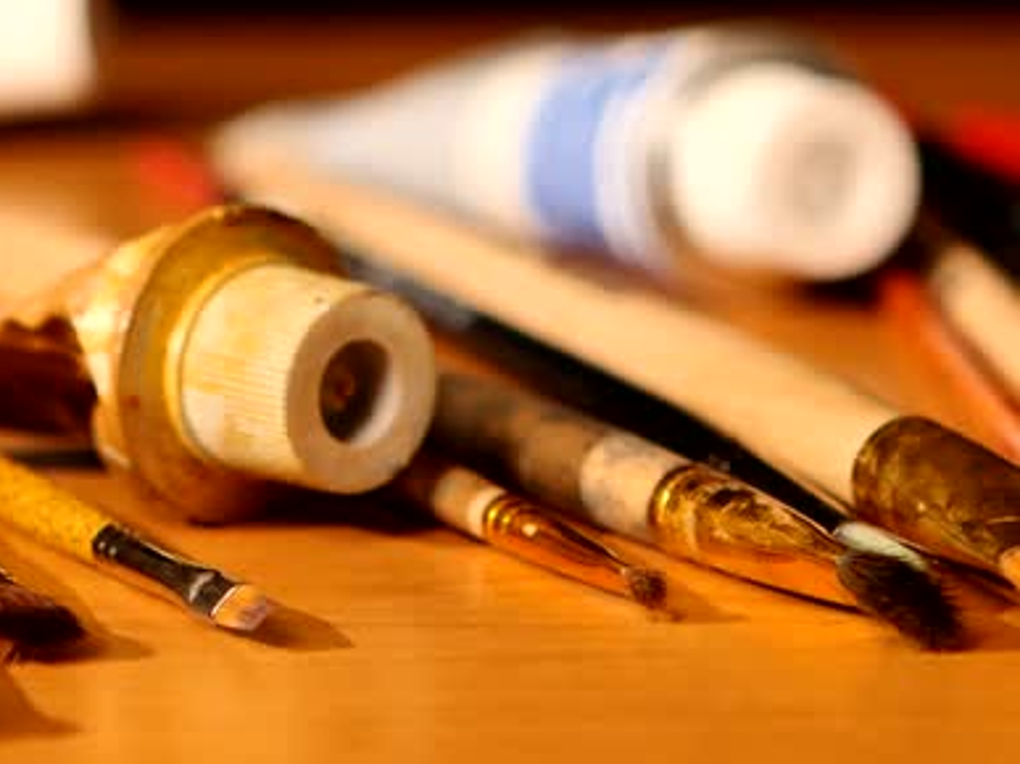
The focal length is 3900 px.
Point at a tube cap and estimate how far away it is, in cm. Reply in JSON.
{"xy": [307, 380], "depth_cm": 27.5}
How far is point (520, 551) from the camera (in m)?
0.277
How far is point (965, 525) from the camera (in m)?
0.263
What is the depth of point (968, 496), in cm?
26.5
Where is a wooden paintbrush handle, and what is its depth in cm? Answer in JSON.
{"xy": [596, 322], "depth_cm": 31.5}
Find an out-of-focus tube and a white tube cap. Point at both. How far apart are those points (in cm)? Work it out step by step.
Out-of-focus tube: pixel (628, 148), depth ≈ 35.6 cm
White tube cap: pixel (792, 175), depth ≈ 34.3 cm
Gap in the image plane ≈ 1.3 cm
Depth gap = 35.6 - 34.3 = 1.3 cm
Straight-line distance = √(gap in the image plane² + depth gap²) = √(1.3² + 1.3²) = 1.8 cm
